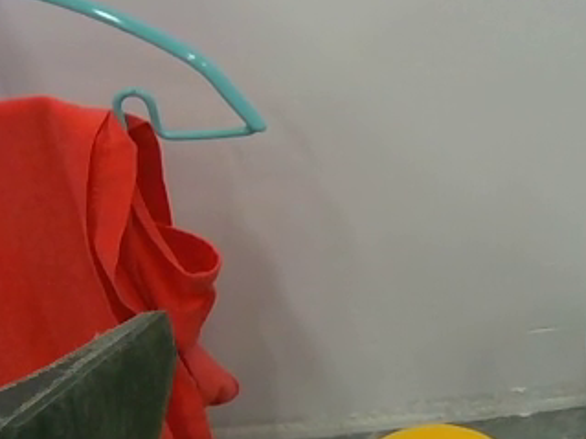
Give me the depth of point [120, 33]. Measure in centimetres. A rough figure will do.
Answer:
It's about 51 centimetres away.
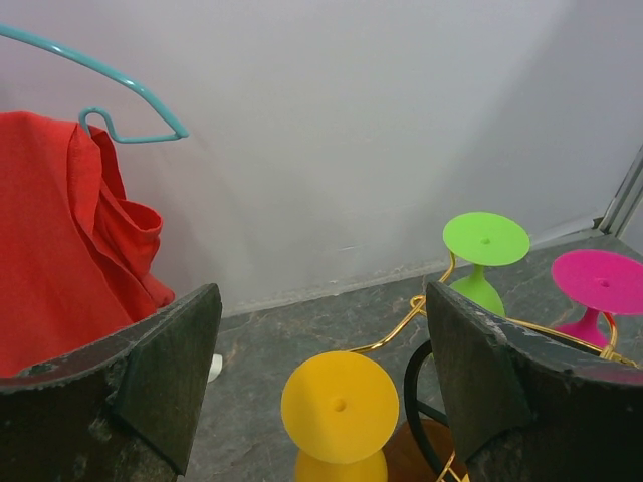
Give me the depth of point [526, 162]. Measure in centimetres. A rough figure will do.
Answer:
It's about 63 centimetres away.
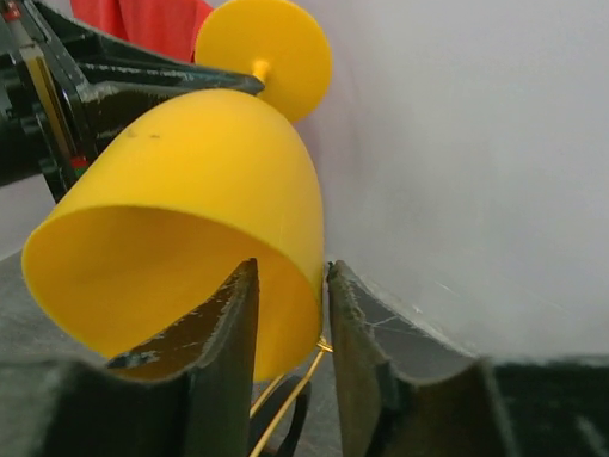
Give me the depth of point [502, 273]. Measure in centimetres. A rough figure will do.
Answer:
It's about 52 centimetres away.
